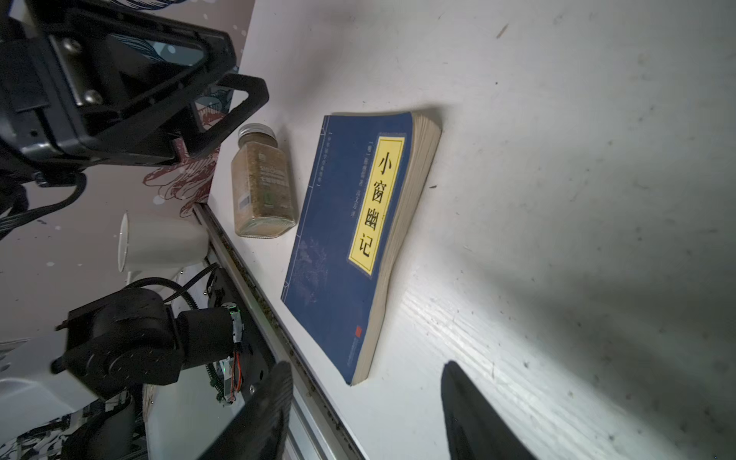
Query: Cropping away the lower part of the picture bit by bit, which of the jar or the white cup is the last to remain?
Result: the jar
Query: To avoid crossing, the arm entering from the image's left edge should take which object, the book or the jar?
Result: the jar
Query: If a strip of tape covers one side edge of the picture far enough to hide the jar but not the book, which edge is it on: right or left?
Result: left
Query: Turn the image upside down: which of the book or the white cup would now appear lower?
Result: the book
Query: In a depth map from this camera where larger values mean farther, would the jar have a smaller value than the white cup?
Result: yes
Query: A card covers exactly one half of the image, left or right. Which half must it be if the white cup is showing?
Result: right
